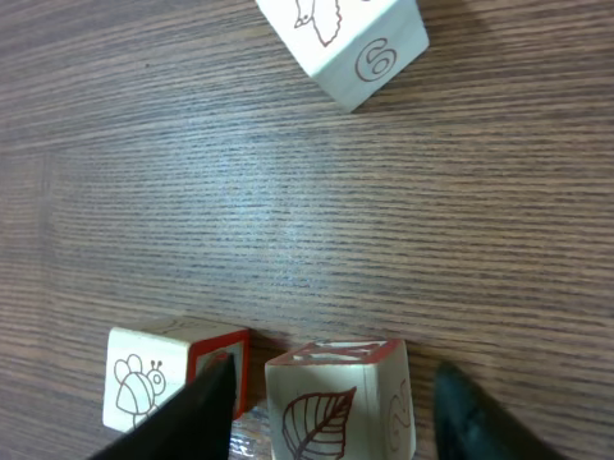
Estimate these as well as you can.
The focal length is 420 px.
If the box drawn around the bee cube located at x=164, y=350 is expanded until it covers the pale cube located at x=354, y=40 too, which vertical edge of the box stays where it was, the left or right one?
Left

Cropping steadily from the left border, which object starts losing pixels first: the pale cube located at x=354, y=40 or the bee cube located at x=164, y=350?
The bee cube

